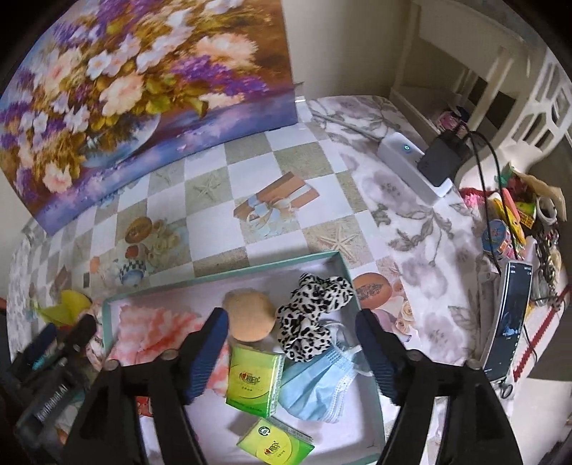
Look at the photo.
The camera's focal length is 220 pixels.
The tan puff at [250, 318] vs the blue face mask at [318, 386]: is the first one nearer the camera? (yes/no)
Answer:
no
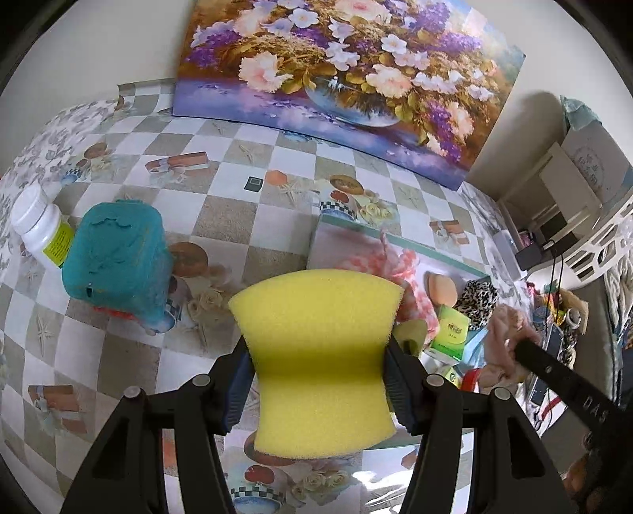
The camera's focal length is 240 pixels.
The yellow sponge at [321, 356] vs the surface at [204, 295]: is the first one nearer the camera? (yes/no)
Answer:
yes
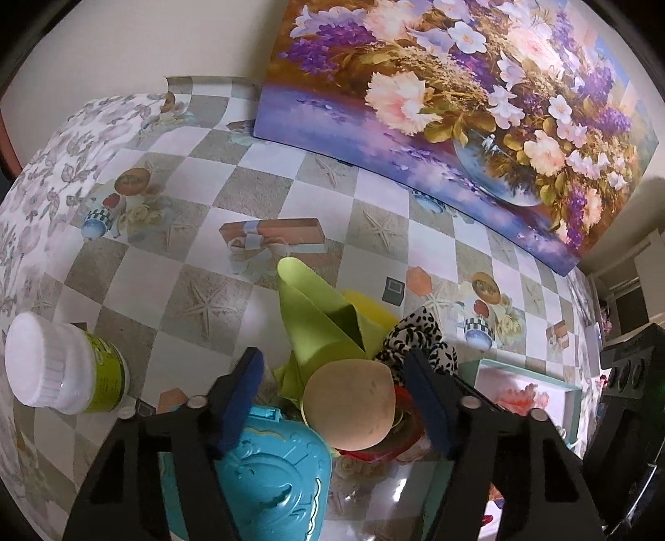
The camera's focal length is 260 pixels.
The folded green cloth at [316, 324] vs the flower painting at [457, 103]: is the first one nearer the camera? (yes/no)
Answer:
yes
